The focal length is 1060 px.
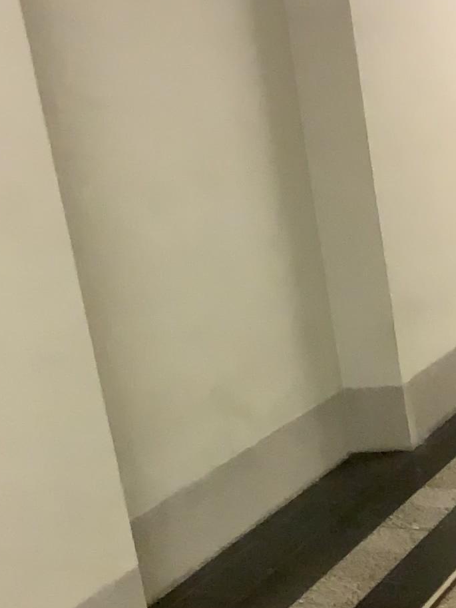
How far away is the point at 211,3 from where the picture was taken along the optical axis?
13.1 ft

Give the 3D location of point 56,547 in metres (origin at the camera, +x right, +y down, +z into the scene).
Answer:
(-0.46, 0.65, 2.80)

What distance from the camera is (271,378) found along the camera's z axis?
4.20 meters

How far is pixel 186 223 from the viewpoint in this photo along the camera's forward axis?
3.77 metres

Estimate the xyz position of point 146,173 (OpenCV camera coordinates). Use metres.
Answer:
(-0.27, -0.44, 3.60)

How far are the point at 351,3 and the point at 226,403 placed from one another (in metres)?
1.68

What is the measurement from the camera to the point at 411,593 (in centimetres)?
322

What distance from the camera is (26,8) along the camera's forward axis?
318 centimetres

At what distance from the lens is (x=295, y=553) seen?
3674 millimetres

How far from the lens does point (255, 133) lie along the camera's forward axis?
13.8 feet

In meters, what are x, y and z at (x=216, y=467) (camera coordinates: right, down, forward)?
(-0.04, 0.60, 3.85)

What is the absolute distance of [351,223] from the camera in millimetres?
4454

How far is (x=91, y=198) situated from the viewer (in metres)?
3.36
